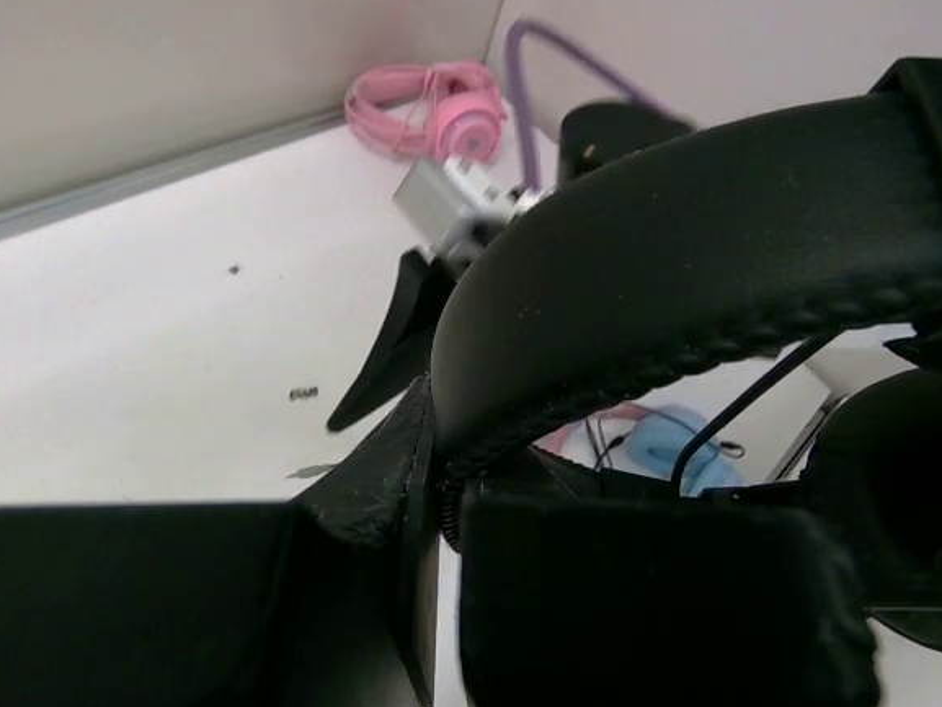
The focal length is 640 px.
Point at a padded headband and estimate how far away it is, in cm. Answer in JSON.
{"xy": [737, 240], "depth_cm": 6.5}
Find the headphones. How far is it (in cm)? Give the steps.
Pixel: (464, 118)
Edge pixels: (346, 112), (505, 112)
Apparent size = 505 - 346 = 159 px
True size ≈ 20.9 cm
Depth = focal length × true size / apparent size = 640 × 20.9 / 159 = 84.1 cm
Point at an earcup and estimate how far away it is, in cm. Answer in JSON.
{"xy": [906, 469], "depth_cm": 16.0}
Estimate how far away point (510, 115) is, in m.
0.996
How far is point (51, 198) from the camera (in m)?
0.686
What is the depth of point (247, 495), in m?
0.561
